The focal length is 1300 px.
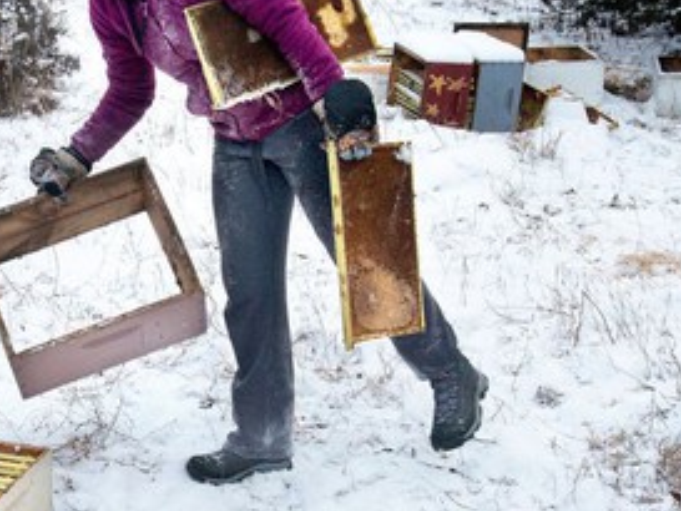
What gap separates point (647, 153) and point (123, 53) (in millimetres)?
5272

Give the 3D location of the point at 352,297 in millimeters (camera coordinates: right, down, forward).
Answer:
(35, 126, 3800)

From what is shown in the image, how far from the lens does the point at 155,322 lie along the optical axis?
405 cm

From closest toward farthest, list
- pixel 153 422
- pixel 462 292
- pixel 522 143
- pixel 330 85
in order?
pixel 330 85, pixel 153 422, pixel 462 292, pixel 522 143

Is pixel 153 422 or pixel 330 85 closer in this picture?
pixel 330 85

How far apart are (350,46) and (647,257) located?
2.00m

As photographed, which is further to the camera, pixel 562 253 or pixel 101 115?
pixel 562 253

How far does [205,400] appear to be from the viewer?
4675 millimetres

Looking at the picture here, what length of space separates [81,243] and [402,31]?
5913 mm

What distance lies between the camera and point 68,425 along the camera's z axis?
444cm

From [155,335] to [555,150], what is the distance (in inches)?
174

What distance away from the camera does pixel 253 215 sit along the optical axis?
12.7 ft

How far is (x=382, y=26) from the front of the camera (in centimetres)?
1186

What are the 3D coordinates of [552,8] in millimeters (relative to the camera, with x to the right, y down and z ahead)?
(2046, -2376, 12998)

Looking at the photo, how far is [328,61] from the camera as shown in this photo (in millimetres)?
3690

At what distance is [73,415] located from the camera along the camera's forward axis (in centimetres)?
451

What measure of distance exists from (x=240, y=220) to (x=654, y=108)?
650cm

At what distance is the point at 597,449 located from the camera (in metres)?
4.30

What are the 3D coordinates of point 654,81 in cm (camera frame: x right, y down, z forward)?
(232, -128, 993)

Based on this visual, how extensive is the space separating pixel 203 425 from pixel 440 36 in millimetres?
4986

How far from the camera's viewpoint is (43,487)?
362 cm

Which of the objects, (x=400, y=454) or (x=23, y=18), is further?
(x=23, y=18)

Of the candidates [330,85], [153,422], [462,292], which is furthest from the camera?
[462,292]
